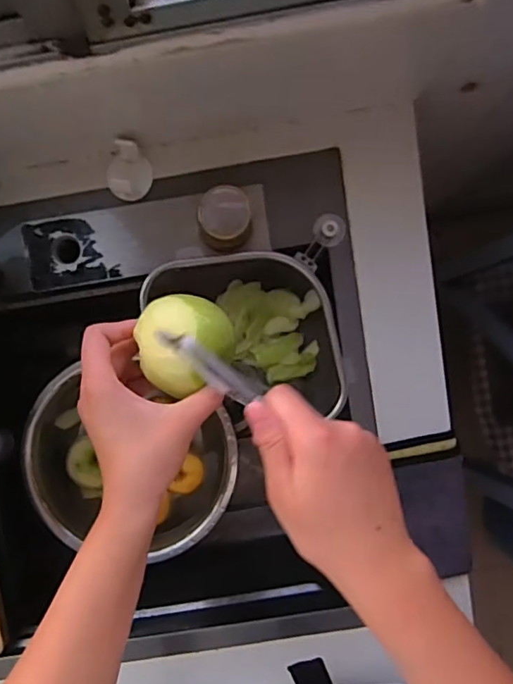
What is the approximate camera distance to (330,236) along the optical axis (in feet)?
1.762

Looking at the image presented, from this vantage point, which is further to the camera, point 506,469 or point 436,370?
point 506,469

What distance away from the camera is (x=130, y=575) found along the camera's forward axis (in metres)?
0.333

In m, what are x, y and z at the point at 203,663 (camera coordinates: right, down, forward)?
(-0.053, 0.326, 0.513)

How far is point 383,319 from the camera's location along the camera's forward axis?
53.8 centimetres

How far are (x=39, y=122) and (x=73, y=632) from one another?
1.338 ft

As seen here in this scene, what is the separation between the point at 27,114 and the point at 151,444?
30.7 centimetres

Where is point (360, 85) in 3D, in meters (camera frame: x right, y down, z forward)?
(0.090, -0.223, 0.537)

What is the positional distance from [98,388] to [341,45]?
0.377 m

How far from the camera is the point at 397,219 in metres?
0.538

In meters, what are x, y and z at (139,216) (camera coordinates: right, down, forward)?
(-0.197, -0.202, 0.943)

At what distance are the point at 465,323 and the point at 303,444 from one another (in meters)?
0.805

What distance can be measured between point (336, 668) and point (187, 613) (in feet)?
0.559

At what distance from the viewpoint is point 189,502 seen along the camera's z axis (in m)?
0.717

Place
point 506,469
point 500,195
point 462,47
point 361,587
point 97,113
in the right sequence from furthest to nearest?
1. point 506,469
2. point 500,195
3. point 462,47
4. point 97,113
5. point 361,587

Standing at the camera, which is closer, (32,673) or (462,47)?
(32,673)

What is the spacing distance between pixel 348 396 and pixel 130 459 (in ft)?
0.842

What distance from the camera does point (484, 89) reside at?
588 mm

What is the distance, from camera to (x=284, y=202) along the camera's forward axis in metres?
0.545

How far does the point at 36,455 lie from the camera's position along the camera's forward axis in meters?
0.630

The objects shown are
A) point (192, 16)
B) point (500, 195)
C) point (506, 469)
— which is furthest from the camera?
point (506, 469)

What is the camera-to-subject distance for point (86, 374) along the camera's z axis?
35.9 centimetres

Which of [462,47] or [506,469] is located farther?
[506,469]
